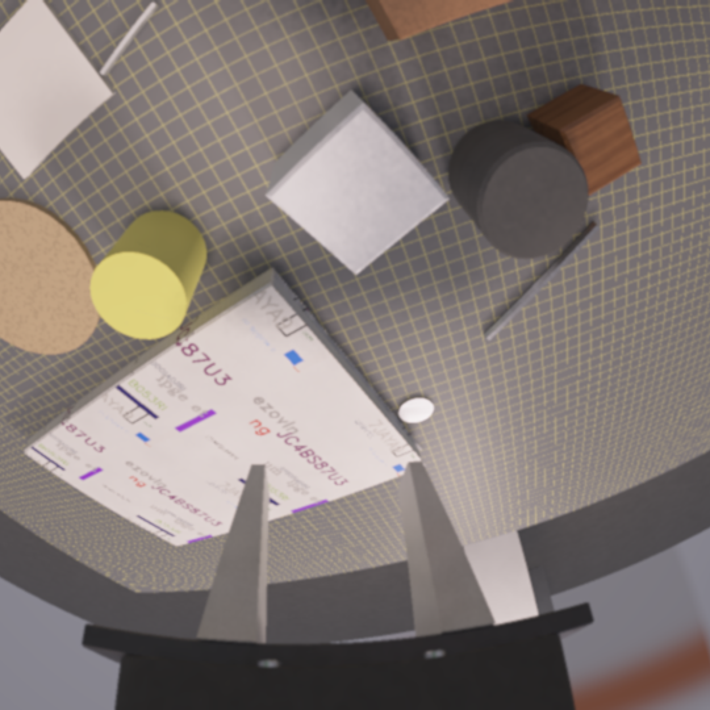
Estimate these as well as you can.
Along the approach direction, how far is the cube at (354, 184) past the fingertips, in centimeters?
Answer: 6.1 centimeters.
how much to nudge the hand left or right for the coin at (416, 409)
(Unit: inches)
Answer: Right 2.3 inches.
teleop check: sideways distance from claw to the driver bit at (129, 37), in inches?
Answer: Left 2.8 inches.
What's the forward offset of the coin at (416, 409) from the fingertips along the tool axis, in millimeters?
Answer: 98 millimeters.
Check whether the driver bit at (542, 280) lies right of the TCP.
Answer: Yep.
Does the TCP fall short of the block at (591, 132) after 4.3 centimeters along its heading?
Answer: Yep.
